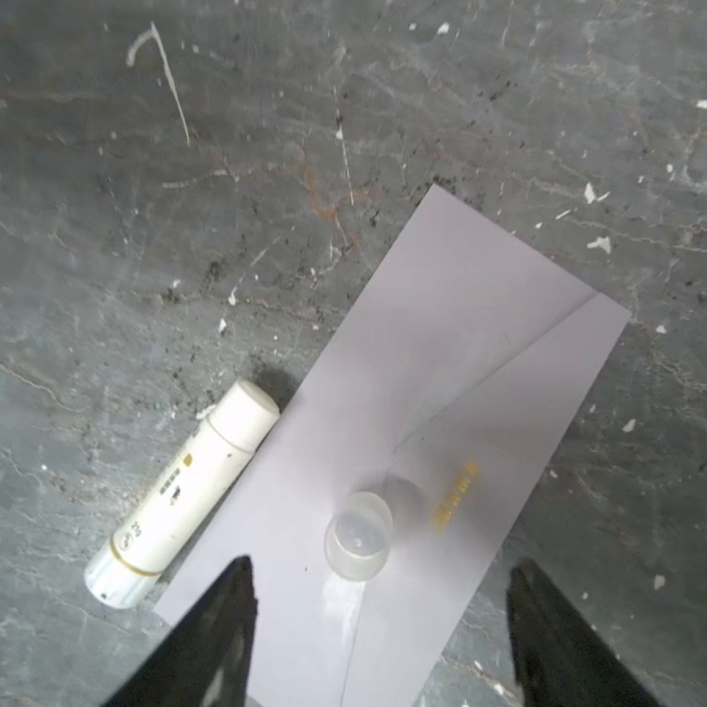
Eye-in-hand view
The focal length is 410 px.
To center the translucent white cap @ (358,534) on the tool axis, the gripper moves 0.9 centimeters left and 6.2 centimeters down.
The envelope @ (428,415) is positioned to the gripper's right.
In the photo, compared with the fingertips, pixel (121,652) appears lower.
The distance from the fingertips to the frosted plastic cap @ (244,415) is 9.2 centimeters.
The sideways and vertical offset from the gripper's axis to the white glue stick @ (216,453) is 6.4 centimeters left and 2.3 centimeters down.
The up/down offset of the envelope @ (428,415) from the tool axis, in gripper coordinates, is 2.4 centimeters down.
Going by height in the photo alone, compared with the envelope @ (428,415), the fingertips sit lower.
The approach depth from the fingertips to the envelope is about 8.9 centimeters.
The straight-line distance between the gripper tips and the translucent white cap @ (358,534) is 8.8 centimeters.
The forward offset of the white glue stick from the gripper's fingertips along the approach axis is 6.6 centimeters.
